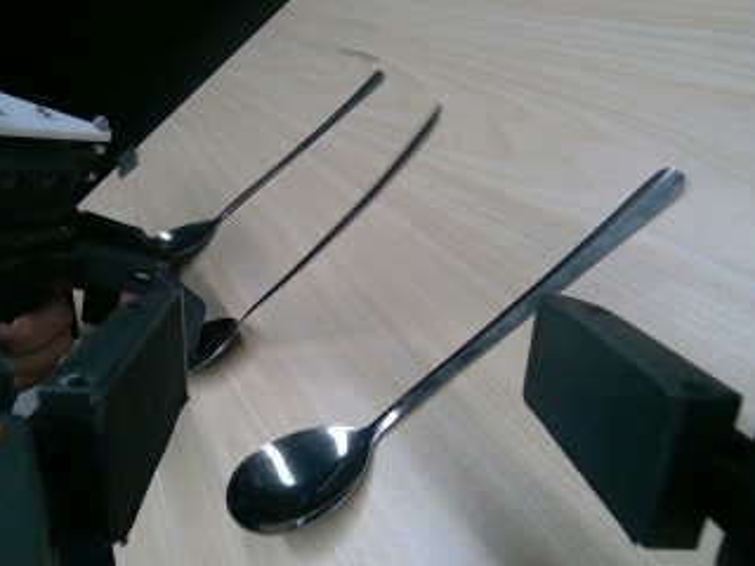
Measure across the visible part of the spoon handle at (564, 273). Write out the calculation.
True size ~ 12.9 cm
Edges: (386, 430), (679, 173)
Apparent size = sqrt((679 - 386)**2 + (430 - 173)**2) = 390 px
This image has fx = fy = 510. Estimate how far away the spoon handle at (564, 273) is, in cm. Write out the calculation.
Distance = focal length * true size / apparent size = 510 * 12.9 / 390 = 16.9 cm
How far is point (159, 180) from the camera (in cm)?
40.8
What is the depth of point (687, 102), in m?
0.18
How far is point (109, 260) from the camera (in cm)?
25.5
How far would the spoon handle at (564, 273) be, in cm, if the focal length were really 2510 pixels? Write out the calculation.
Distance = focal length * true size / apparent size = 2510 * 12.9 / 390 = 83.0 cm
